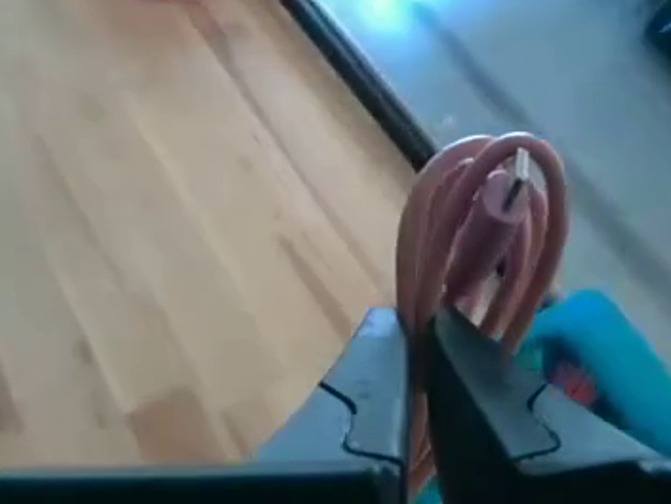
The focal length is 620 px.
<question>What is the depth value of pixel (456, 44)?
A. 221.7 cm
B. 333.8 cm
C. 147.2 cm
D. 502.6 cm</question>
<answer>A</answer>
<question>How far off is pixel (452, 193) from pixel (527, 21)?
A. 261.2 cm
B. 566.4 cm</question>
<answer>A</answer>
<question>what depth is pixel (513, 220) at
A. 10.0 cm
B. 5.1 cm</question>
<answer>A</answer>
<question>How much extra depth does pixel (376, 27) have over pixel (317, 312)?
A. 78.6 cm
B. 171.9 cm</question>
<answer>B</answer>
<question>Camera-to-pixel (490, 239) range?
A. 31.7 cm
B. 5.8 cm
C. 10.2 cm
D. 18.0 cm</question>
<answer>C</answer>
